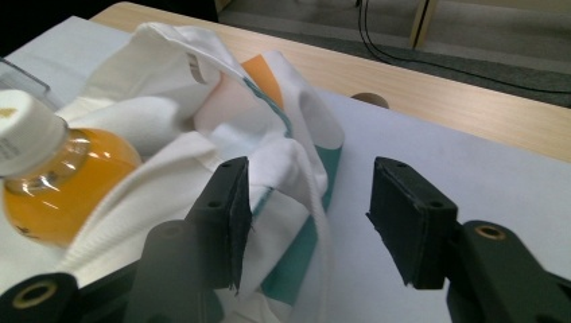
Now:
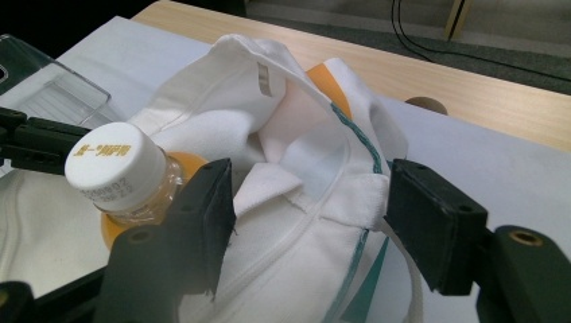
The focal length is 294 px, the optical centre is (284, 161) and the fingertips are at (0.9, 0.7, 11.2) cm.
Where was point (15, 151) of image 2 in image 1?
out of view
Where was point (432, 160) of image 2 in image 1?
[371, 149]
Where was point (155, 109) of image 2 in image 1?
[89, 98]
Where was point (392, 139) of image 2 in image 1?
[325, 126]
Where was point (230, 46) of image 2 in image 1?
[150, 34]
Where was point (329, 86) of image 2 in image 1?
[263, 76]
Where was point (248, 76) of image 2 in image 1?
[183, 65]
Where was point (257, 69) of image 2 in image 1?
[186, 57]
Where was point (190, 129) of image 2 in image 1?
[115, 112]
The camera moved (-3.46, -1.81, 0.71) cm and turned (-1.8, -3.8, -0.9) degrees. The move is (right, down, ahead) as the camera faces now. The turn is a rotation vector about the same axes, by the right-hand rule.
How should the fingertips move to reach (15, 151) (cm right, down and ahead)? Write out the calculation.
In image 1: out of view, so can't triangulate
Depth by eye ≈ 16.0 cm
Right of the camera ≈ -14.8 cm
Down from the camera ≈ -0.5 cm
From the fingertips = (right, down, depth) - fingertips = (-14.8, -0.5, 16.0) - (0.9, 0.7, 11.2) = (-15.7, -1.2, 4.8) cm
Between the fingers? no
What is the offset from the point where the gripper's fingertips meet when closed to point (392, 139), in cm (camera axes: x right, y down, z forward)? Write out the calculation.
In image 1: (325, 126)
Lens distortion: small
Corrected for the turn = (325, 126) rotated by (1.8, 3.8, 0.9) degrees = (346, 117)
Shift in x = 346 - 392 = -46 px
Pixels from centre = 346 - 284 = 62 px
Depth = (focal length × move right - pixels from centre × move ahead) / shift = (294 × (-3.46) - 62 × 0.71) / (-46) = (-1017.24 - 44.02) / (-46) = -1061.26 / (-46) = 23.1 cm
Right of the camera = (x - centre x) × depth / focal length = (392 - 284) × 23.1 / 294 = 8.5 cm
Down from the camera = (y - centre y) × depth / focal length = (139 - 161) × 23.1 / 294 = -1.7 cm
From the fingertips = (right, down, depth) - fingertips = (8.5, -1.7, 23.1) - (0.9, 0.7, 11.2) = (7.6, -2.4, 11.9) cm
Between the fingers? no
